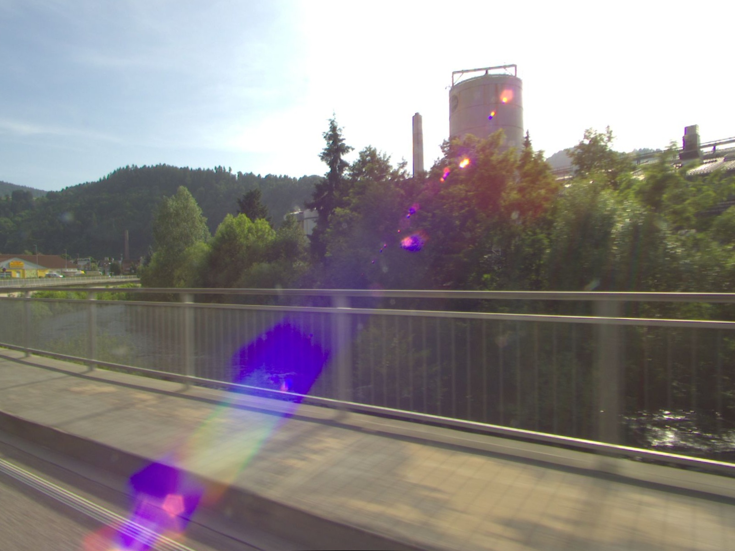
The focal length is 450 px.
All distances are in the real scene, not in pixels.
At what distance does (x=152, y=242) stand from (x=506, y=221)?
1612 inches

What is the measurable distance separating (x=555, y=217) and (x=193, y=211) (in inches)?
1650

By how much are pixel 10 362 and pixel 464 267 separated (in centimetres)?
2003

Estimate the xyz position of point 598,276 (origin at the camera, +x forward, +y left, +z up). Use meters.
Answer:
(19.48, -9.67, -0.05)

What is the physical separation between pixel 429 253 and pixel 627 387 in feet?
39.1

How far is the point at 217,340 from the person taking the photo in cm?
514

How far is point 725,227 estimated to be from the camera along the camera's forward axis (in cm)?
1938

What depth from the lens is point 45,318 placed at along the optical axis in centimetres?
742

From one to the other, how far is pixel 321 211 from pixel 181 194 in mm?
18226

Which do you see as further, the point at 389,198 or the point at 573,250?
the point at 389,198

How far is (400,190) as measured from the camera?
103ft

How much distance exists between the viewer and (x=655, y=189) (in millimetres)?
20147

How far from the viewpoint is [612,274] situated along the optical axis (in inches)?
723

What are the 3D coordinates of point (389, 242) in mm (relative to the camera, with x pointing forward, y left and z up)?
(27747, -1321, 1959)

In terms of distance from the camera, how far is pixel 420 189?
30.6m

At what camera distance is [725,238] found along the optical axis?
1873 cm

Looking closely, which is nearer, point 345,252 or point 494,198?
point 494,198

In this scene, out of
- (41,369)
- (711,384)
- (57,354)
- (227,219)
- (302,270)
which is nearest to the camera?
(41,369)

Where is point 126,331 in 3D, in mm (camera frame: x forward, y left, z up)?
(6089, 3345, -751)

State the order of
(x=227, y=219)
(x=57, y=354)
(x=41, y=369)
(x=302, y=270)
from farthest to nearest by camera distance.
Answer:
(x=227, y=219), (x=302, y=270), (x=57, y=354), (x=41, y=369)

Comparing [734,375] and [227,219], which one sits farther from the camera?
[227,219]

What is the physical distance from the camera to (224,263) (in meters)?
39.5

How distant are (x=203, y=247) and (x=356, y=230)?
28993 millimetres
